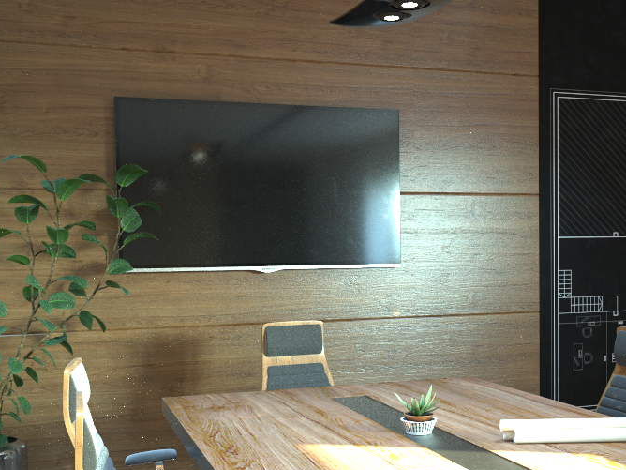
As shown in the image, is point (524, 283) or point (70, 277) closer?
point (70, 277)

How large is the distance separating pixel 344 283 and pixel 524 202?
163 cm

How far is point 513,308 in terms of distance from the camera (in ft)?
21.3

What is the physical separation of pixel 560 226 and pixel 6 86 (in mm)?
4277

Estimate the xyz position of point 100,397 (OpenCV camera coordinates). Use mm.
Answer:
(-1423, 1089, 5578)

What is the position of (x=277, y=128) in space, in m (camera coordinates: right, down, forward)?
(-0.24, -0.75, 5.91)

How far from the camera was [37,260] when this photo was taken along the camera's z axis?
549 cm

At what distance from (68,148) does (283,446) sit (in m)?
3.17

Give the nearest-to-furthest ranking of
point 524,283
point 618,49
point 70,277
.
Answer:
1. point 70,277
2. point 524,283
3. point 618,49

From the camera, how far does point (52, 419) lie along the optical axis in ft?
18.0

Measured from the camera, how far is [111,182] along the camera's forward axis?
564cm

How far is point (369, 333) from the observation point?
6141mm

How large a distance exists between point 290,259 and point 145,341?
1.15 meters

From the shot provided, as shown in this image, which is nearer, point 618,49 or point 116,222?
point 116,222

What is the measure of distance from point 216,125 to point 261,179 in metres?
0.48

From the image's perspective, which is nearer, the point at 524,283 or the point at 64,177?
the point at 64,177

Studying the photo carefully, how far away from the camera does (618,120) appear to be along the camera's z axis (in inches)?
273

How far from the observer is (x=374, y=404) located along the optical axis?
3967mm

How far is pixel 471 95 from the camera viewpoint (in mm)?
6434

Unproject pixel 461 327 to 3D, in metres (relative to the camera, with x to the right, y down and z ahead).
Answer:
(1.15, 0.72, 6.36)

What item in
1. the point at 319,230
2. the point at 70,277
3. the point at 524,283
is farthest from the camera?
the point at 524,283

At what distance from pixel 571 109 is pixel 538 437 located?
435 centimetres

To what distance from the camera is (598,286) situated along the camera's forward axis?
22.5 feet
